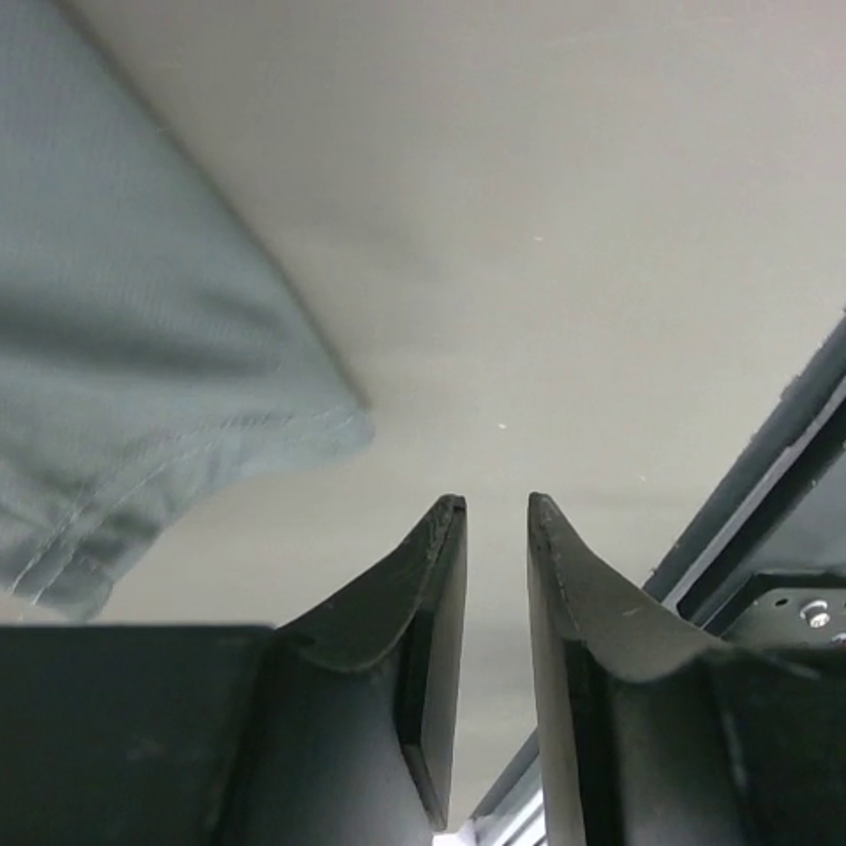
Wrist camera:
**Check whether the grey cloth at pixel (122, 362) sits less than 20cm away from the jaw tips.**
Yes.

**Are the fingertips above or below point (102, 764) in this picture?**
Above.

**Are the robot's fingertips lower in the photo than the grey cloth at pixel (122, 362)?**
Yes.

